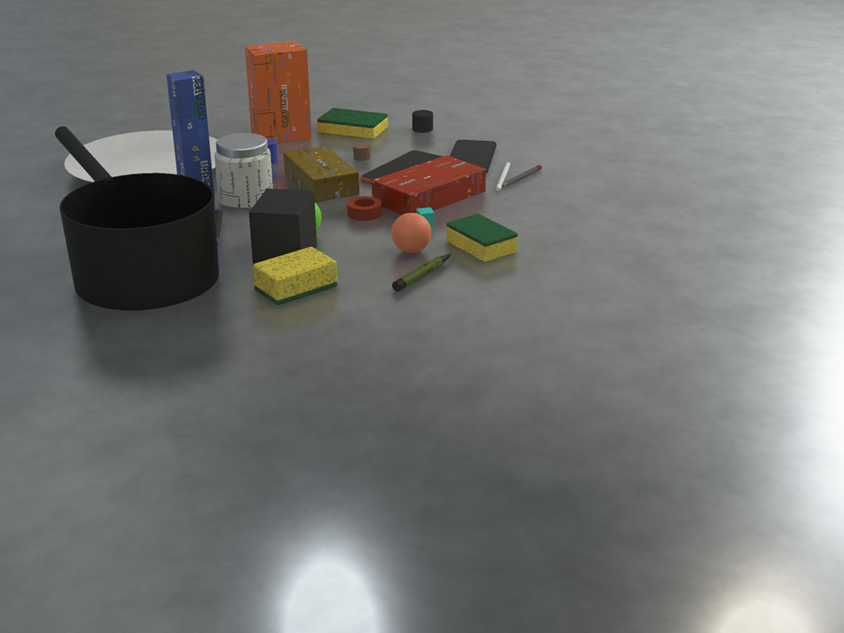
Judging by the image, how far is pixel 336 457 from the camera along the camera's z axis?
123.4 centimetres

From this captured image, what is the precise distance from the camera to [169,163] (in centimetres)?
200.8

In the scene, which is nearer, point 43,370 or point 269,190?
point 43,370

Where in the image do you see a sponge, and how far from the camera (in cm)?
[482, 237], 166.1 cm

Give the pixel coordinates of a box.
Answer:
[321, 173]

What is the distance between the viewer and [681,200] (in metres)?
1.86

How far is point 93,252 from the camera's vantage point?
4.931ft

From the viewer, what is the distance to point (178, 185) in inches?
65.06

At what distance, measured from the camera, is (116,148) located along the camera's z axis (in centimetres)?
205.8

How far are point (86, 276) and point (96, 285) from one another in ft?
0.06

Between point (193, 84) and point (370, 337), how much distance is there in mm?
554

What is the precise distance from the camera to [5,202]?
1.87 metres

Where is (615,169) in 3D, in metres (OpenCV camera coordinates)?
(0.323, -0.247, 1.984)

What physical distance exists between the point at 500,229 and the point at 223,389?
516mm

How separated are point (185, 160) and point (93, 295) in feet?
1.15

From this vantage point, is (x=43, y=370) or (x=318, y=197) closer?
(x=43, y=370)

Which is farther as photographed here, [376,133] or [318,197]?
[376,133]

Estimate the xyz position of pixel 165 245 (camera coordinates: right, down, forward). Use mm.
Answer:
(-325, -90, 1504)

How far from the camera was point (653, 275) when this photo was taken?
5.311 ft
